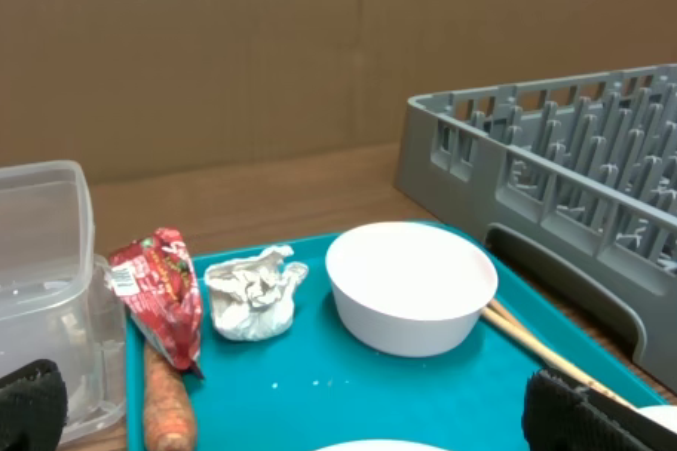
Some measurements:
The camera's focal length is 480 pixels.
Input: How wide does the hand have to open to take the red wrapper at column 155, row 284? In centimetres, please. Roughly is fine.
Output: 5 cm.
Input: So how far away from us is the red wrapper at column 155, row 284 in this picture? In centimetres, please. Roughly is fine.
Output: 36 cm.
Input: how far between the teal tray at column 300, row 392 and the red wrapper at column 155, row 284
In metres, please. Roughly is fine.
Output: 0.13 m.
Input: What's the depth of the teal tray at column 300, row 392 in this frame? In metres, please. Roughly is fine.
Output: 0.30 m.
